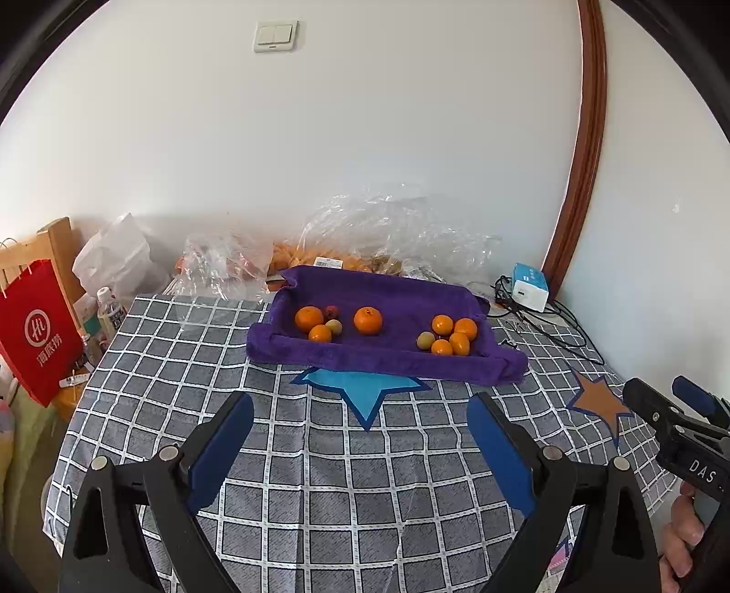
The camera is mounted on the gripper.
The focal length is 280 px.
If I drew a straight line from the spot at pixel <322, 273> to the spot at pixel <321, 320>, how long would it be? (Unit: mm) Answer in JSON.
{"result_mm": 128}
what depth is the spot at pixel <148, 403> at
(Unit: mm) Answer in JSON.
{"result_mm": 254}
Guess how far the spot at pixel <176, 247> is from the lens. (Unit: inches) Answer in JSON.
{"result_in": 23.0}
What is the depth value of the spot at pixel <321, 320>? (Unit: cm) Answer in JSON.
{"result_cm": 40.7}
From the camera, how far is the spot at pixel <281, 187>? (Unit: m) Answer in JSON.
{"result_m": 0.542}
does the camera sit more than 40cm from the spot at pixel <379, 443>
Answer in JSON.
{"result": false}
